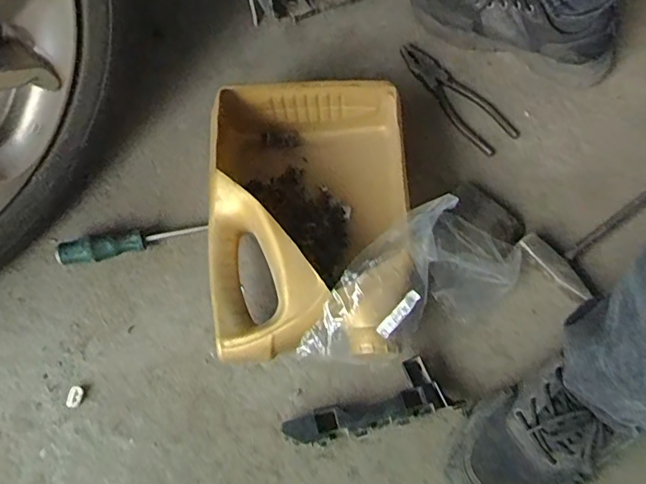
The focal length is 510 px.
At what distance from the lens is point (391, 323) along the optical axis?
1.551 feet

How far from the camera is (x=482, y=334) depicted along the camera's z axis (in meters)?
0.549

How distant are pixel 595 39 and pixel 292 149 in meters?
0.380

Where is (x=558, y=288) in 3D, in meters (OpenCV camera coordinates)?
(0.248, 0.049, 0.537)

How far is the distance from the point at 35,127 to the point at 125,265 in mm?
173

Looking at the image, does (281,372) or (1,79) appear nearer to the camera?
(1,79)

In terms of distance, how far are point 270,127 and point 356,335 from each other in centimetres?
28.8

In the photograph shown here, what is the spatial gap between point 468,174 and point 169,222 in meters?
0.359

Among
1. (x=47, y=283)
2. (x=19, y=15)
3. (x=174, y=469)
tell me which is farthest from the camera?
(x=47, y=283)

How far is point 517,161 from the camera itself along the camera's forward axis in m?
0.619

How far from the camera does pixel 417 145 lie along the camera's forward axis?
2.072 ft

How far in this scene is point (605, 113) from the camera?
647 millimetres

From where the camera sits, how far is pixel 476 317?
1.812ft

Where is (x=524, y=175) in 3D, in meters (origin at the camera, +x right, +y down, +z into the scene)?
(0.241, -0.080, 0.610)

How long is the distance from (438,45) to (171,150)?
0.376m

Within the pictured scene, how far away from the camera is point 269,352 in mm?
490

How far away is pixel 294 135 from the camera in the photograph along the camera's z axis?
0.635 m

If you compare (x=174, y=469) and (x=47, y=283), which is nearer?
(x=174, y=469)

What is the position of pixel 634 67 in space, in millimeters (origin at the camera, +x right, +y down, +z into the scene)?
(410, -230, 673)

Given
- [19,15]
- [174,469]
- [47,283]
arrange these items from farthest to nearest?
[47,283] → [174,469] → [19,15]

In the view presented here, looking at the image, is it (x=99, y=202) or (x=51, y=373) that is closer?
(x=51, y=373)

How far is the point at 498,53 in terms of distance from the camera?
66.8 cm

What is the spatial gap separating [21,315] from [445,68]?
597mm
